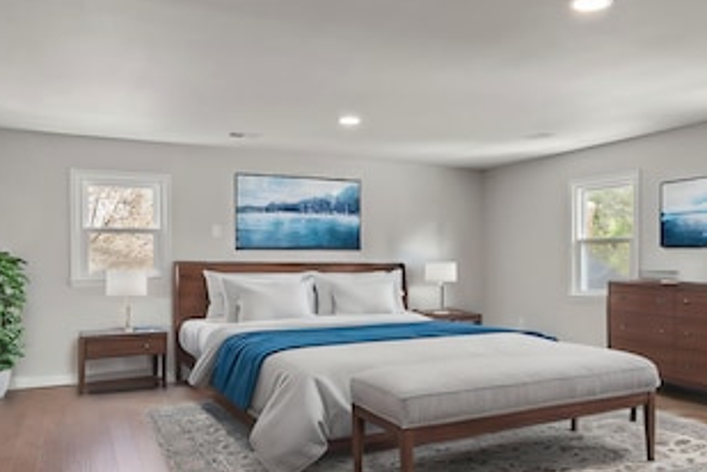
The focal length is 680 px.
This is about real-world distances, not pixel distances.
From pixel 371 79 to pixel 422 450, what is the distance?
2.33 metres

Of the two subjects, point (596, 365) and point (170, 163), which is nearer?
point (596, 365)

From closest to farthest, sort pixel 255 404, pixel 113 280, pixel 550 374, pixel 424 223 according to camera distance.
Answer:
pixel 550 374, pixel 255 404, pixel 113 280, pixel 424 223

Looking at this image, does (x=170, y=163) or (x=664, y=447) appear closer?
(x=664, y=447)

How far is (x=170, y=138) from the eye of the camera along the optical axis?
672 centimetres

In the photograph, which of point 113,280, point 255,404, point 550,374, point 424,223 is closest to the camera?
point 550,374

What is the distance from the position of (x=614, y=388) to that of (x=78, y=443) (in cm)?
330

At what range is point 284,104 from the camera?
5151 millimetres

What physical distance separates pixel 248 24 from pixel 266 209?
399cm

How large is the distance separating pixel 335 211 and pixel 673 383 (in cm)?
395

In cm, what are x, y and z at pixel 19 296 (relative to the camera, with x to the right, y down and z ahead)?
(-276, 52, 617)

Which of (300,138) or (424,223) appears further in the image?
(424,223)

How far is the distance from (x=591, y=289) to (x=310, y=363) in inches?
163

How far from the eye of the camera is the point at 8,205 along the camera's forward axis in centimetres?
646

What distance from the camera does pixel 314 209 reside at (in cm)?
756

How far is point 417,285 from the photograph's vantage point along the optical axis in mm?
8080

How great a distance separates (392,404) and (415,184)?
17.1 feet

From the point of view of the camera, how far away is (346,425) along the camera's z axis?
12.0 feet

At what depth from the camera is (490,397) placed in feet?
10.7

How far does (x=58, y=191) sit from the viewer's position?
21.7 feet

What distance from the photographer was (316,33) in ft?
11.7

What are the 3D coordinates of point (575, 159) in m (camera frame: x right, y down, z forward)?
(2.39, -0.81, 7.03)

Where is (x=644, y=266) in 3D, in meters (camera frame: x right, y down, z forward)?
(2.75, 0.29, 6.11)
